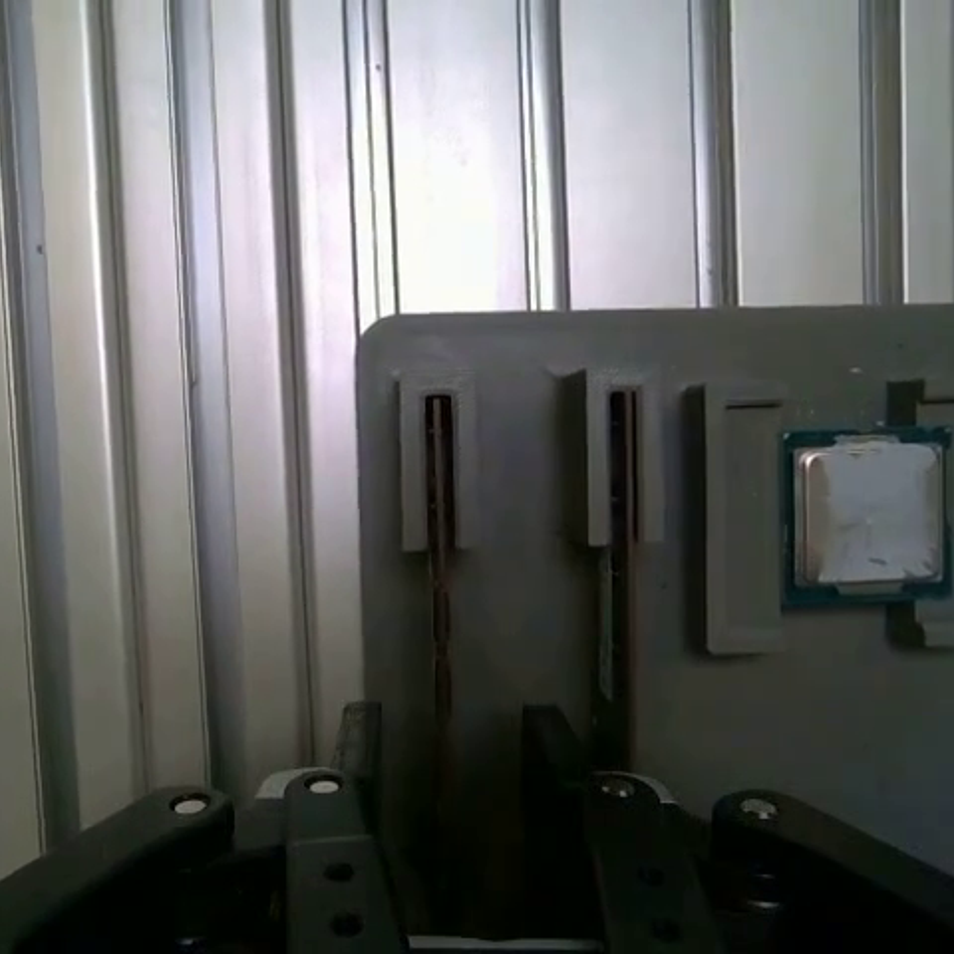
Query: To pick up the square silver processor, how wide is it across? Use a full sentence.
Result: To fit around the square silver processor, the fingers should spread 3.2cm.
